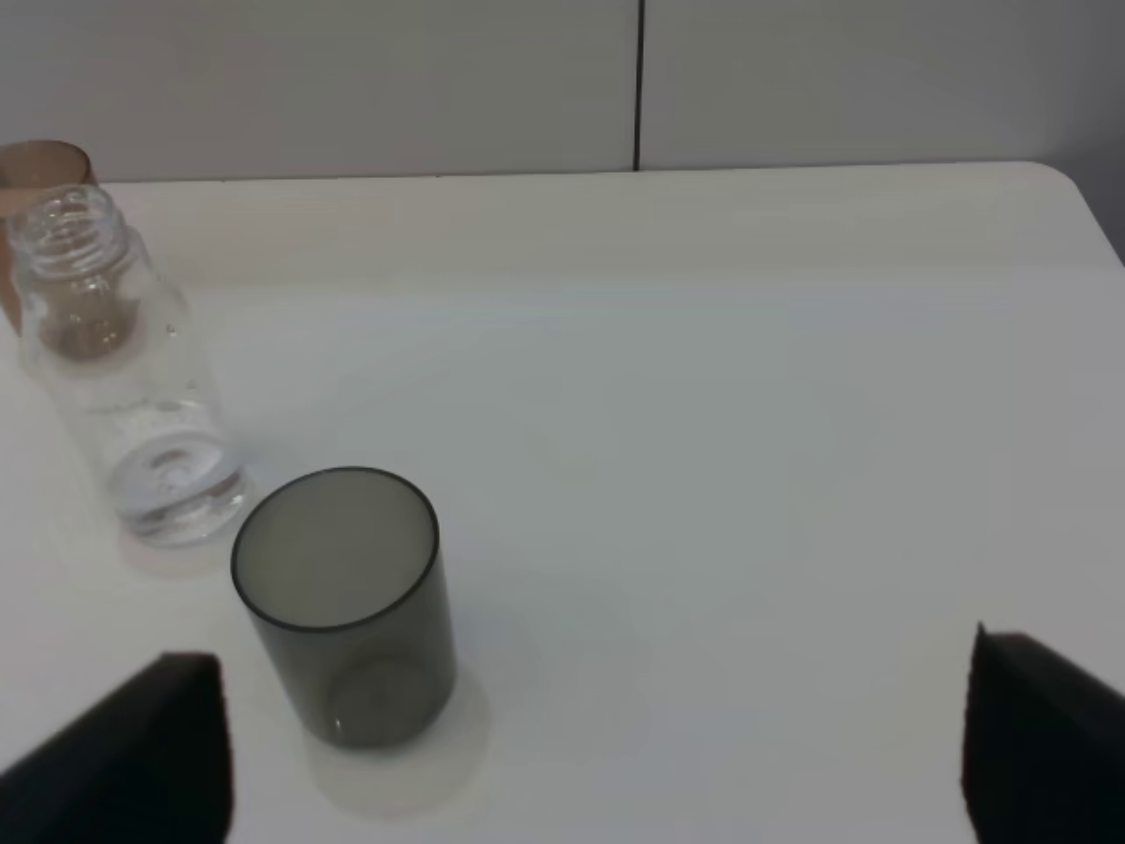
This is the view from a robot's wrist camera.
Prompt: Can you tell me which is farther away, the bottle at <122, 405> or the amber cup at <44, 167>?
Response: The amber cup

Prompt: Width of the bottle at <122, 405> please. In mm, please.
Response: 58 millimeters

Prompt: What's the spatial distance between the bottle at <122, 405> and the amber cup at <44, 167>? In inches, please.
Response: 7.2 inches

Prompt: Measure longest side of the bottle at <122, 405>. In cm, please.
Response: 15.1 centimeters

